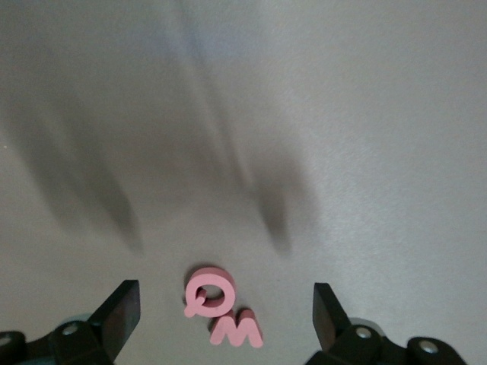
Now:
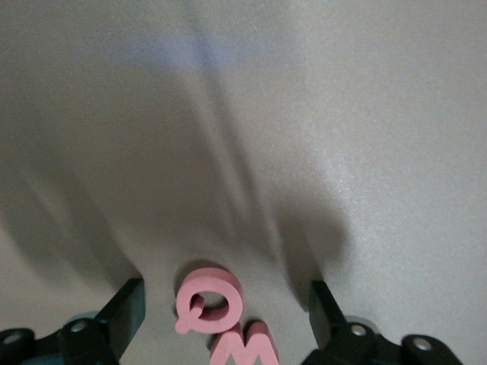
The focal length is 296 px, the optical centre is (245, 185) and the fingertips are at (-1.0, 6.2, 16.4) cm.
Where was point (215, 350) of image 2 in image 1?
[214, 330]
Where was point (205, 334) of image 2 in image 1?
[207, 317]
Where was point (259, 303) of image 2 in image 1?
[247, 295]
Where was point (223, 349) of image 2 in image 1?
[220, 329]
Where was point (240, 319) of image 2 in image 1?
[233, 307]
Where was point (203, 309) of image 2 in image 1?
[205, 298]
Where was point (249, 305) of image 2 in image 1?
[240, 296]
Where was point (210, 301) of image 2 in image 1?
[211, 292]
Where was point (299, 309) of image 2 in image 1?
[279, 300]
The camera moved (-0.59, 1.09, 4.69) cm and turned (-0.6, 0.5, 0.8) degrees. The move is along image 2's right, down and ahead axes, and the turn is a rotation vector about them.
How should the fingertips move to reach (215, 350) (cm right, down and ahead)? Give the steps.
Same point in image 1: (214, 330)
Lens distortion: small
Without the rotation = (214, 330) rotated by (0.6, -0.5, -0.8) degrees = (214, 327)
Shift in y = 327 − 350 = -23 px
Pixels from centre = 327 − 185 = 142 px
Depth = (focal length × move down − pixels from centre × move ahead) ÷ shift = (296 × 1.09 − 142 × 4.69) ÷ (-23) = (322.64 − 665.98) ÷ (-23) = -343.34 ÷ (-23) = 14.9 cm
Right of the camera = (x − centre x) × depth ÷ focal length = (215 − 245) × 14.9 ÷ 296 = -1.5 cm
Down from the camera = (y − centre y) × depth ÷ focal length = (350 − 185) × 14.9 ÷ 296 = 8.3 cm
From the fingertips = (right, down, depth) − fingertips = (-1.5, 8.3, 14.9) − (-1.0, 6.2, 16.4) = (-0.5, 2.1, -1.5) cm
Is that point where the fingertips would close? no
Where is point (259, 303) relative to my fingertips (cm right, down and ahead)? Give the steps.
Same point in image 1: (247, 295)
Lens distortion: small
Without the rotation = (247, 295) rotated by (0.6, -0.5, -0.8) degrees = (246, 291)
Shift in x = 246 − 259 = -13 px
Pixels from centre = 246 − 245 = 1 px
Depth = (focal length × move right − pixels from centre × move ahead) ÷ shift = (296 × (-0.59) − 1 × 4.69) ÷ (-13) = (-174.64 − 4.69) ÷ (-13) = -179.33 ÷ (-13) = 13.8 cm
Right of the camera = (x − centre x) × depth ÷ focal length = (259 − 245) × 13.8 ÷ 296 = 0.7 cm
Down from the camera = (y − centre y) × depth ÷ focal length = (303 − 185) × 13.8 ÷ 296 = 5.5 cm
From the fingertips = (right, down, depth) − fingertips = (0.7, 5.5, 13.8) − (-1.0, 6.2, 16.4) = (1.7, -0.7, -2.6) cm
Is that point where the fingertips would close? maybe
